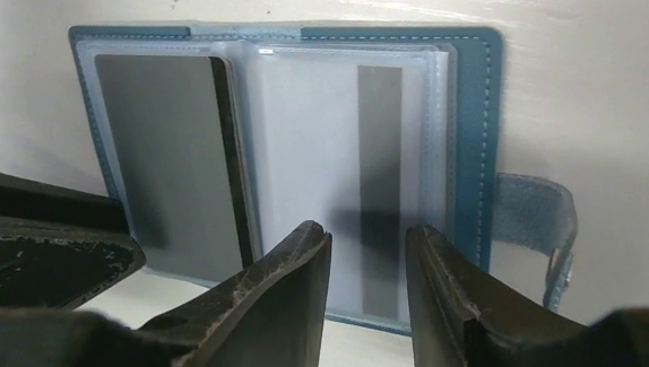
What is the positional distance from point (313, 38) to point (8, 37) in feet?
0.473

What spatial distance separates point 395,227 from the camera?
15.7 cm

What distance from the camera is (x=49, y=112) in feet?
0.721

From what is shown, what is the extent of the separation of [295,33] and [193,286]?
122mm

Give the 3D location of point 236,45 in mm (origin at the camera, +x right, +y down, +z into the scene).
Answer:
(-28, -45, 160)

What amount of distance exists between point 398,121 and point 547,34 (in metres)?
0.047

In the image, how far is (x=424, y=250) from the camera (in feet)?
0.394

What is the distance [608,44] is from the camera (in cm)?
11.2

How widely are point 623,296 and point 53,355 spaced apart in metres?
0.145

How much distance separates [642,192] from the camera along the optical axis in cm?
12.0

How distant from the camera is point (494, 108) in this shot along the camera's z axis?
0.129 m

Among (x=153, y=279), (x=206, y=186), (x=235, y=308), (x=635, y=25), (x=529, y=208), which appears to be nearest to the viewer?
(x=235, y=308)

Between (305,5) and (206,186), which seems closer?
(305,5)

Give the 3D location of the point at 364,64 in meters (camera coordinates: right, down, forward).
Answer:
(0.012, -0.035, 0.141)

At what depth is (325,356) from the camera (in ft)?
0.654

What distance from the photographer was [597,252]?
132 millimetres

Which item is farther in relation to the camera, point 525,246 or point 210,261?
point 210,261

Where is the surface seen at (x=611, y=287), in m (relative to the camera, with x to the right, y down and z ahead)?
(0.083, 0.030, 0.133)

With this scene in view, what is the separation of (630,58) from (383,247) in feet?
0.300

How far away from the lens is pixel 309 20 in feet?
0.484

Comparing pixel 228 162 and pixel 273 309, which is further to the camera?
pixel 228 162

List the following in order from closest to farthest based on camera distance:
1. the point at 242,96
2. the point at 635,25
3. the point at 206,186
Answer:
the point at 635,25, the point at 242,96, the point at 206,186

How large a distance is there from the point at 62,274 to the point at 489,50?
0.159 meters
